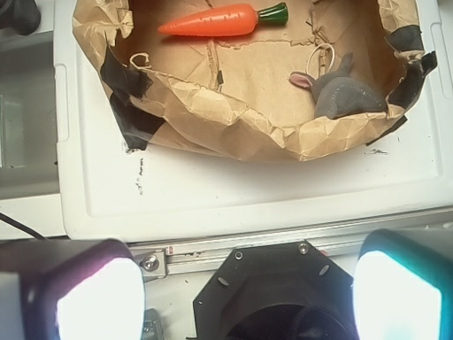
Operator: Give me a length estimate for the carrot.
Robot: approx. 13 centimeters
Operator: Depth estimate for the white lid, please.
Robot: approx. 30 centimeters
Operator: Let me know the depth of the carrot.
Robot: approx. 28 centimeters
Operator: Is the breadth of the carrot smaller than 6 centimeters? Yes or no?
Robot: yes
